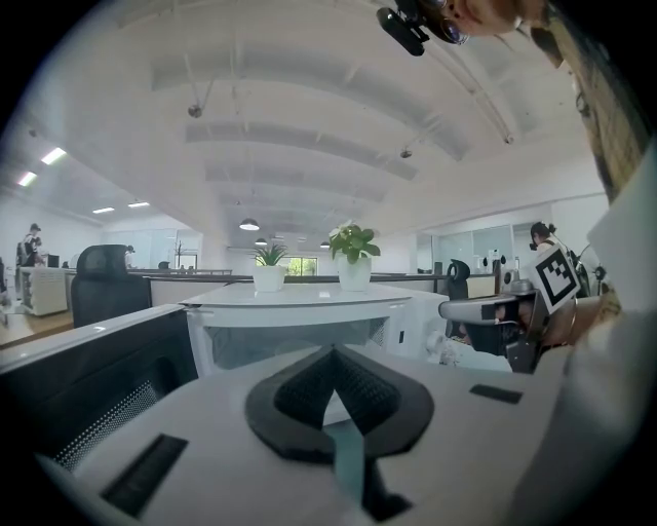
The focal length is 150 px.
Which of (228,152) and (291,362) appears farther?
(228,152)

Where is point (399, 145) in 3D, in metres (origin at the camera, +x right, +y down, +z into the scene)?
(1.387, -2.410, 2.486)

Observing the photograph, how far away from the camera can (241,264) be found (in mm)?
5096

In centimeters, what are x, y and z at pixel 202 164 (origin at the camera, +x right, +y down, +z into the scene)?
(-293.9, -232.4, 258.2)

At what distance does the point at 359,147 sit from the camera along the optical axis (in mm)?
2671

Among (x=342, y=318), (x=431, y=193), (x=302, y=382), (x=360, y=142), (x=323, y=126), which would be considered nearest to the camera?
(x=302, y=382)

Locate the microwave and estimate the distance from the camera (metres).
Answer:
(308, 309), 0.200 metres

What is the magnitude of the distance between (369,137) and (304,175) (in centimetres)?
171.9

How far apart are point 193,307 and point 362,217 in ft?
17.344

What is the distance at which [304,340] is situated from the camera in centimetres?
46.5

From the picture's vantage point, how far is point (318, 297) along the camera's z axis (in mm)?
239

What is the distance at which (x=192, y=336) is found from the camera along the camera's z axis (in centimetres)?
14.2

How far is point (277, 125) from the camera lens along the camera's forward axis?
7.013 feet

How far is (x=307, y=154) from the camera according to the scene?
2854mm

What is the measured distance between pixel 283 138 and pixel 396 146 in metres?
2.236

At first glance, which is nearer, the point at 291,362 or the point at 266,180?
the point at 291,362

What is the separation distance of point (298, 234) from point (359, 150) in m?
3.629

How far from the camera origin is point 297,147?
2.665m
